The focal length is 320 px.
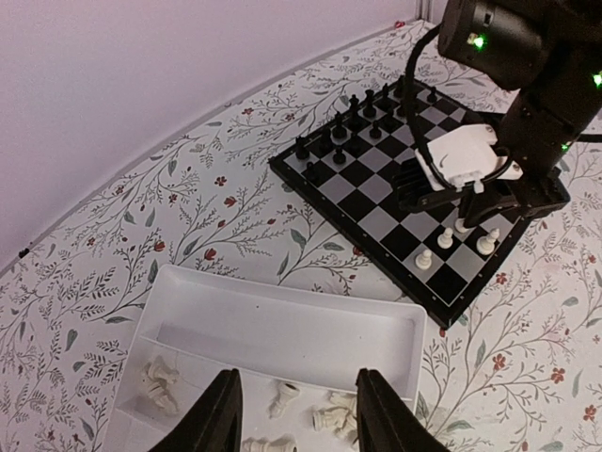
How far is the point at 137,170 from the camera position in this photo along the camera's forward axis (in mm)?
458

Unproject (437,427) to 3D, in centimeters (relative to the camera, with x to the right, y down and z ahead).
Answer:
(12.3, 18.2, 22.5)

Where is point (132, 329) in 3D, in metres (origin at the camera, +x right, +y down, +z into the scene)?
(-0.189, 0.122, 0.318)

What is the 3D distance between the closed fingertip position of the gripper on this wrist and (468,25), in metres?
0.19

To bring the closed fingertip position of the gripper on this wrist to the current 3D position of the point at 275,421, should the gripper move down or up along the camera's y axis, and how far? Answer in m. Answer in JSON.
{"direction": "down", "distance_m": 0.127}

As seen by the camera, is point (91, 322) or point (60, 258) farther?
point (60, 258)

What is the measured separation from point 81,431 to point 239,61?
586 mm

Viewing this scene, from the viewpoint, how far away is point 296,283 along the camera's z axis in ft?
1.06

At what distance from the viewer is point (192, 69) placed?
456mm

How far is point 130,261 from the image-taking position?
368 mm

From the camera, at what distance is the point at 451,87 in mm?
462

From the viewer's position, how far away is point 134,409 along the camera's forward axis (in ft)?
0.86

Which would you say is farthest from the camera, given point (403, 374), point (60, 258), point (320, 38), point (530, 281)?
point (320, 38)

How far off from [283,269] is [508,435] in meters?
0.28

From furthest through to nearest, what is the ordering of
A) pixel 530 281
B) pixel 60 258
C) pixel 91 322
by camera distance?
pixel 60 258, pixel 91 322, pixel 530 281

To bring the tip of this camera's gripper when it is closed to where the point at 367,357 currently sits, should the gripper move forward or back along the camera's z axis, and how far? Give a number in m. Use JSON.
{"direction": "forward", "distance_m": 0.177}

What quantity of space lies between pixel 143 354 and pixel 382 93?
463 mm

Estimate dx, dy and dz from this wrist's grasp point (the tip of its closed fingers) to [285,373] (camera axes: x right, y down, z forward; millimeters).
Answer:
(-12, 88, 179)

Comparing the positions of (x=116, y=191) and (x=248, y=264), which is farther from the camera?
(x=116, y=191)

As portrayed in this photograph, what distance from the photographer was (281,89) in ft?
1.67

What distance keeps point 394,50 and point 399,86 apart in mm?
167

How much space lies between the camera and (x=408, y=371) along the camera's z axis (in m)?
0.26

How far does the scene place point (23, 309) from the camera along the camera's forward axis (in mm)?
350

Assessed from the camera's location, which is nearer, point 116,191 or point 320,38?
point 116,191

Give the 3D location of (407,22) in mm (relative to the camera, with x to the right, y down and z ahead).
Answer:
(264, -481, 643)

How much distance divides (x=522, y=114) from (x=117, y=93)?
49.8cm

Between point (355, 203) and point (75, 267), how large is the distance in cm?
38.8
